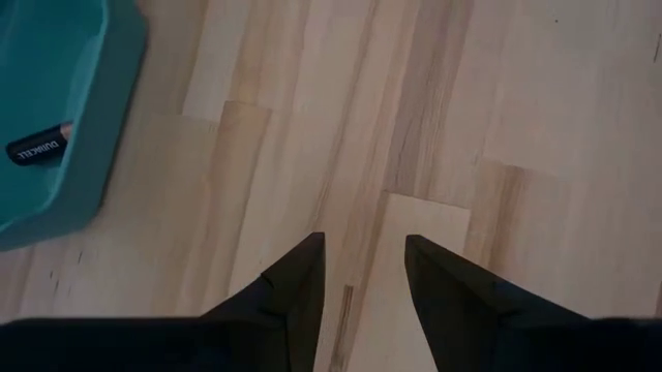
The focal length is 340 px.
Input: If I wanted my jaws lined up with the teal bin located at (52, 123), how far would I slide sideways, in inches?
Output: left: 6.6
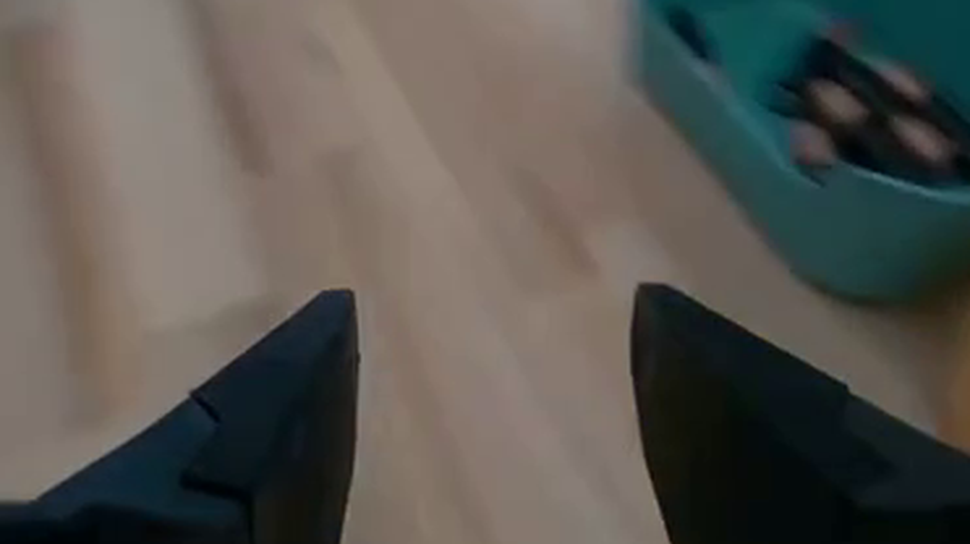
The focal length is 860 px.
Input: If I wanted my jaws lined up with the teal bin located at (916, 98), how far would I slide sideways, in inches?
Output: right: 6.4
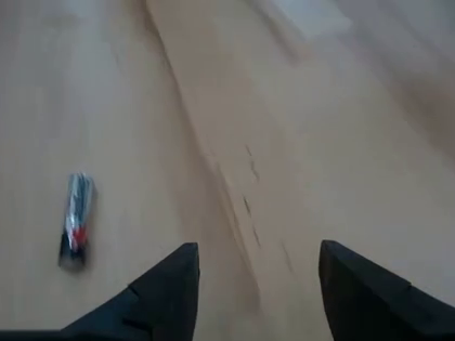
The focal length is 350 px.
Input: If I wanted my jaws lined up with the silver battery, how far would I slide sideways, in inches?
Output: left: 2.7
